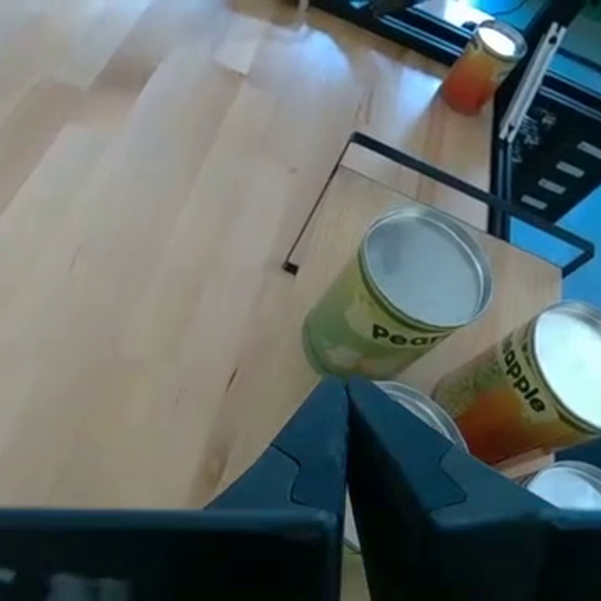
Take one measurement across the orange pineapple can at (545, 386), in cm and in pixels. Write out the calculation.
Actual size ≈ 5.9 cm
Edges: (511, 334), (581, 442)
Apparent size = √((581 − 511)² + (442 − 334)²) = 129 px
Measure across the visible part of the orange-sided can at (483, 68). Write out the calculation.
Actual size ≈ 6.1 cm
Edges: (461, 53), (501, 80)
Apparent size = √((501 − 461)² + (80 − 53)²) = 48 px
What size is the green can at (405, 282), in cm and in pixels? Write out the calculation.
Actual size ≈ 11.5 cm
Edges: (306, 352), (472, 237)
Apparent size = √((472 − 306)² + (352 − 237)²) = 202 px
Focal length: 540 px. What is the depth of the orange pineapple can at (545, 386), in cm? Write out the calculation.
Depth = focal length × actual size ÷ apparent size = 540 × 5.9 ÷ 129 = 24.7 cm
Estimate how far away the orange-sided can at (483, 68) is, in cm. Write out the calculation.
Depth = focal length × actual size ÷ apparent size = 540 × 6.1 ÷ 48 = 68.6 cm
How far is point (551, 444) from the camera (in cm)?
26.7
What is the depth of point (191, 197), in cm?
54.1
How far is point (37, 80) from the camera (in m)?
0.553
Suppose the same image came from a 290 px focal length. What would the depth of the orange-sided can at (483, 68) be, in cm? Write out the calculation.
Depth = focal length × actual size ÷ apparent size = 290 × 6.1 ÷ 48 = 36.9 cm
